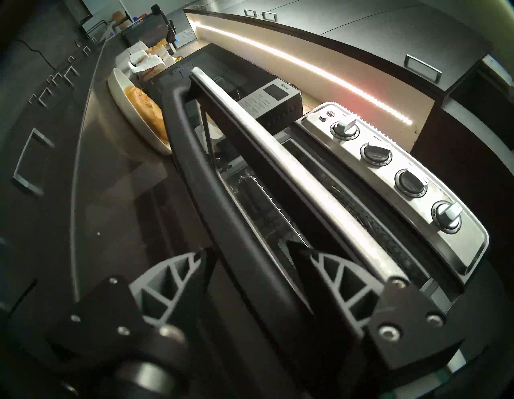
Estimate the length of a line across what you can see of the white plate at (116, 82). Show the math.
Real size ≈ 14.2 cm
Edges: (112, 72), (159, 152)
Size in the image = √((159 - 112)² + (152 - 72)²) = 93 px
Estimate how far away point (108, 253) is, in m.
0.097
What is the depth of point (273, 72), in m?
1.130
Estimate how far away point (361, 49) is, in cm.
50.5
